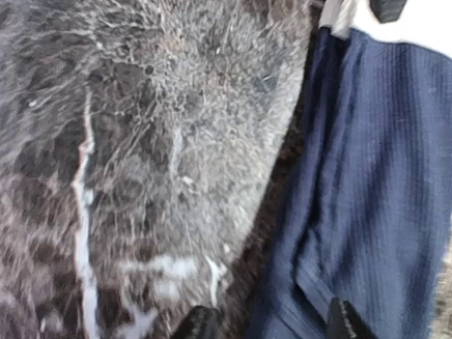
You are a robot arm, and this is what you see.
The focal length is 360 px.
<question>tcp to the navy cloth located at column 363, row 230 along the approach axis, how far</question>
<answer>Estimated 3 cm.</answer>
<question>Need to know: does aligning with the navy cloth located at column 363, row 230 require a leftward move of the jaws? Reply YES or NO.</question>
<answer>NO</answer>
